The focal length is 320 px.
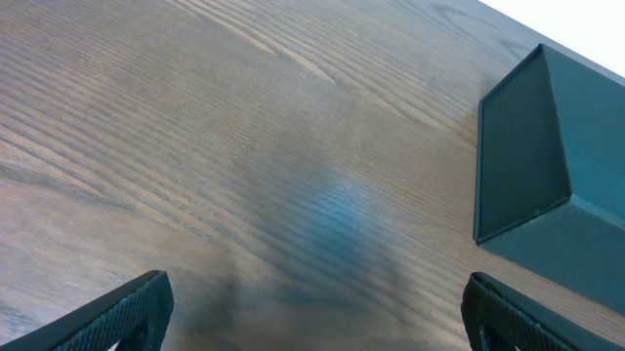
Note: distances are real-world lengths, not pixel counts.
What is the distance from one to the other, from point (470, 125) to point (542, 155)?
11.1cm

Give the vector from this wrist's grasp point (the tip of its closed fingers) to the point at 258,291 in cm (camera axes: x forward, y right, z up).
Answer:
(8.8, -3.2, -3.3)

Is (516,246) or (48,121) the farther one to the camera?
(516,246)

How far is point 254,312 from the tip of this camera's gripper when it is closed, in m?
0.10

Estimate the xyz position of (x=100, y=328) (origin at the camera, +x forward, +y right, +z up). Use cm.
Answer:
(6.6, -4.5, -3.2)

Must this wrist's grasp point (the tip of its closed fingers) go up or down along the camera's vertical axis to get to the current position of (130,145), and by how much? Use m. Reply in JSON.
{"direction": "up", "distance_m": 0.054}

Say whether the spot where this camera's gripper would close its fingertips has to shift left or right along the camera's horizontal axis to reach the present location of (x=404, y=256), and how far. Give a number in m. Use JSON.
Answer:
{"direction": "right", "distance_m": 0.065}

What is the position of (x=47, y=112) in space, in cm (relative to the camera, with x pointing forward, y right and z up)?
(19.8, -16.9, 4.0)

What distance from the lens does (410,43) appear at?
37.5 centimetres

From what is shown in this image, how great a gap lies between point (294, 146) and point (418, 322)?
0.489 ft

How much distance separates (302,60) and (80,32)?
0.18 m

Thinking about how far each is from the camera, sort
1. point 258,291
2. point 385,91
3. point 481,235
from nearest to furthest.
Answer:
point 258,291 < point 481,235 < point 385,91

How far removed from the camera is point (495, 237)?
234mm

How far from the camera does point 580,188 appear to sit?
189mm

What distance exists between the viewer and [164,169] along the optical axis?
8.00 inches

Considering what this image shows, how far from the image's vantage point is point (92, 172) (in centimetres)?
18.8

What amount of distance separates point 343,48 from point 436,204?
0.605 feet

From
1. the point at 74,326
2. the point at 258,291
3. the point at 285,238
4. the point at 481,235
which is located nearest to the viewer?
the point at 74,326

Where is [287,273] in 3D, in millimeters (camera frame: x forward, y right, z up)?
(194, -17, -59)

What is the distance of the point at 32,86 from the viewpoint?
0.20 metres

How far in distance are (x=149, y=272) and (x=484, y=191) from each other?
0.26 m

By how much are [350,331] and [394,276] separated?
1.94 inches

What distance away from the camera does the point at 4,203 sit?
167mm

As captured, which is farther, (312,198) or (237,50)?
(237,50)

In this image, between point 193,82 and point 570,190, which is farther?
point 193,82

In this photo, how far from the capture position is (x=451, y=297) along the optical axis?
21.9cm

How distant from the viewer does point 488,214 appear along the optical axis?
9.91 inches
